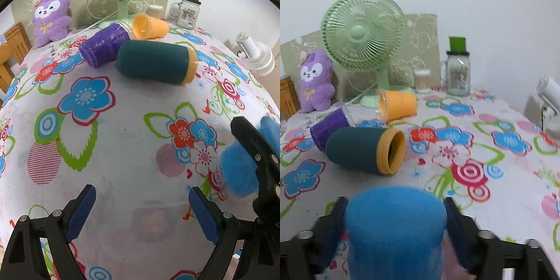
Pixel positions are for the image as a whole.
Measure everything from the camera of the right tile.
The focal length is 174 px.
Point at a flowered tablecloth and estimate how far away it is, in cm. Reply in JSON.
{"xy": [509, 202], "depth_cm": 17.2}
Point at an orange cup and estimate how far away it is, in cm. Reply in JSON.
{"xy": [398, 104], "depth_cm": 35.6}
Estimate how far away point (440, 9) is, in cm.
43.6
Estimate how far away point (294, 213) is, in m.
0.198
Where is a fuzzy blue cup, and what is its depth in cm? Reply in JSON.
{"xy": [395, 247], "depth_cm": 7.8}
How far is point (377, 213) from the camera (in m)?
0.098
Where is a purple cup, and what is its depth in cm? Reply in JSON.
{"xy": [328, 129], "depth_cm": 28.5}
